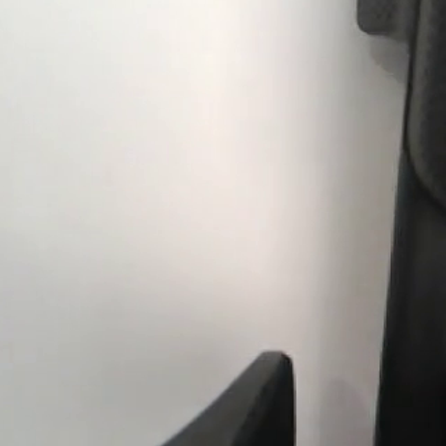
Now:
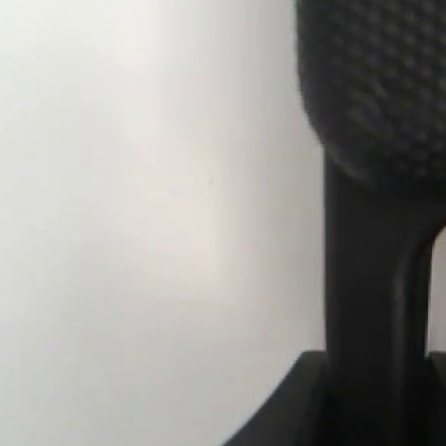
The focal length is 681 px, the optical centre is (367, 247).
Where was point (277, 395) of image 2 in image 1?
on the gripper
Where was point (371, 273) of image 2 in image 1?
moved
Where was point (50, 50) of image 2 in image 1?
out of view
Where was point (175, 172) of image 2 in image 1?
out of view
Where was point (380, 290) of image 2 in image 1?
moved
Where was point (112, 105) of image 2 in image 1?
out of view
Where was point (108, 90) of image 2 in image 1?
out of view
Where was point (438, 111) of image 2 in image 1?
moved
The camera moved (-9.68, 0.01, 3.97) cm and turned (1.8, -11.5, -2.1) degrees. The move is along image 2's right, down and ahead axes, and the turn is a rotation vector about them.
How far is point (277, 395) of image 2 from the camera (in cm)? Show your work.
Match in image 1: it moves with the camera, so can't triangulate
Depth by eye ≈ 9.8 cm
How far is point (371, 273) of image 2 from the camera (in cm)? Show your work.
Match in image 1: it moved, so can't triangulate
Depth by eye ≈ 8.8 cm
